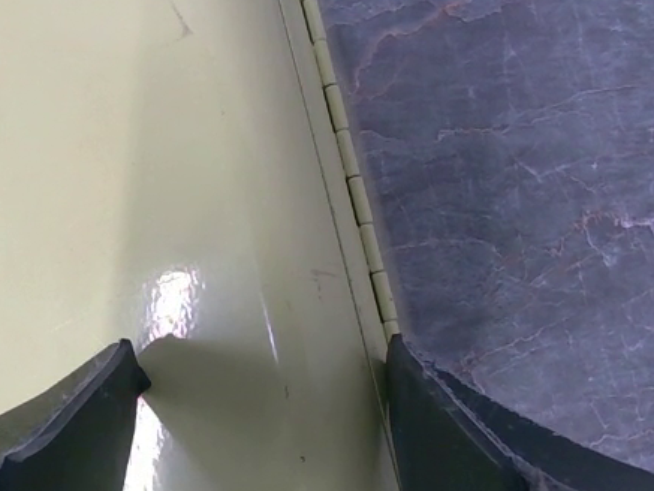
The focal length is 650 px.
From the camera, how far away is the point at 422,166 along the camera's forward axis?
340mm

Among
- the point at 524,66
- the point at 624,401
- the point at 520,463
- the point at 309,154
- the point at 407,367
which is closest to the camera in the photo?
the point at 520,463

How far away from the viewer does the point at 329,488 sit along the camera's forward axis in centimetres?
13.5

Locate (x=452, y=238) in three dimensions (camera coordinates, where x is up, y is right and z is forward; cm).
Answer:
(0.3, 6.2, 33.3)

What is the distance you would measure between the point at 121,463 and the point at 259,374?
0.03 metres

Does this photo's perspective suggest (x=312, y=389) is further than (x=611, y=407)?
No

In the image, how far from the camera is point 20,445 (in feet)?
0.26

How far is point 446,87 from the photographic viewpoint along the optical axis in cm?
34.3

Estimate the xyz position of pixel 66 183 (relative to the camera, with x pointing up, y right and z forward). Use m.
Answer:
(0.016, -0.065, 0.158)

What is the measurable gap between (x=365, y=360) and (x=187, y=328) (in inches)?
1.62

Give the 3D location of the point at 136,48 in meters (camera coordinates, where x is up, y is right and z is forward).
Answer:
(0.047, -0.045, 0.153)

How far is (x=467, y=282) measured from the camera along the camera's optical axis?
0.33m

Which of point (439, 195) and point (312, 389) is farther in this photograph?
point (439, 195)

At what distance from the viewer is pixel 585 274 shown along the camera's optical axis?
0.32 meters

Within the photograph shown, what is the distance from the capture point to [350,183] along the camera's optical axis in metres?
0.16

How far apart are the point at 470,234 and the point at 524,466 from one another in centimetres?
26.1

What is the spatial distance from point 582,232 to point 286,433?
23.3 cm

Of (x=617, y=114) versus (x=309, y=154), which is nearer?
(x=309, y=154)

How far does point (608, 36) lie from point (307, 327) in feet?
0.87

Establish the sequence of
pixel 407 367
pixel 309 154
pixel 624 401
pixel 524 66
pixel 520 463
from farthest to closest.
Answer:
1. pixel 524 66
2. pixel 624 401
3. pixel 309 154
4. pixel 407 367
5. pixel 520 463

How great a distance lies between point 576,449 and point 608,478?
0.049 feet

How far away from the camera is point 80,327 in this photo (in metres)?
0.15

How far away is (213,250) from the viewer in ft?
0.47
